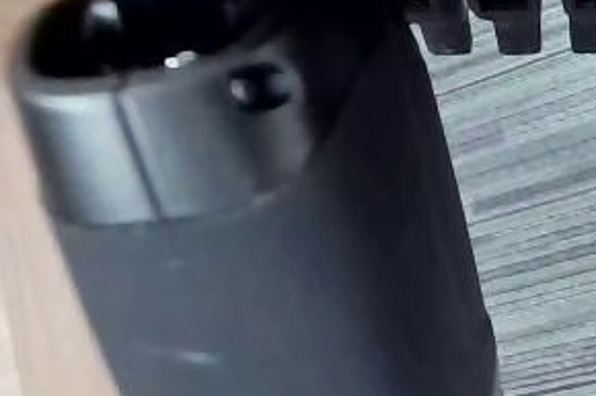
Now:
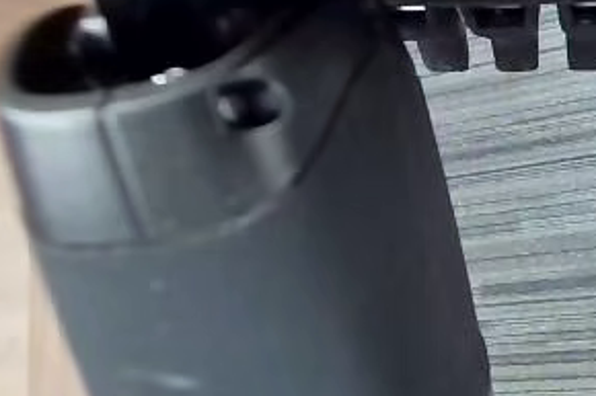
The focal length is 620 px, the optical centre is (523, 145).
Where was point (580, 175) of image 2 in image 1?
[556, 72]
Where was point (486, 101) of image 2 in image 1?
hidden
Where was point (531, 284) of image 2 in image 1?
[524, 190]
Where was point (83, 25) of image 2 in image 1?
on the gripper
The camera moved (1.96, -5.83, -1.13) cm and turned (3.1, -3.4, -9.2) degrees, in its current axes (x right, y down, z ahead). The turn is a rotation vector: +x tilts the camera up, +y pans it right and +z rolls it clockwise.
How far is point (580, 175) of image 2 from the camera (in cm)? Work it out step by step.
In image 1: (556, 72)
Lens distortion: small
With the camera's turn undone = (556, 72) rotated by (-3.1, 3.4, 9.2) degrees = (601, 115)
Shift in y = 115 − 175 = -60 px
Pixels from centre = 115 − 145 = -30 px
Depth = (focal length × move down − pixels from centre × move ahead) / shift = (620 × (-5.83) − (-30) × (-1.13)) / (-60) = (-3614.6 − 33.9) / (-60) = -3648.5 / (-60) = 60.8 cm
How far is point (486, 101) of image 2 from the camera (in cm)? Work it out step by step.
In image 1: hidden, so can't triangulate
Depth ≈ 65.1 cm
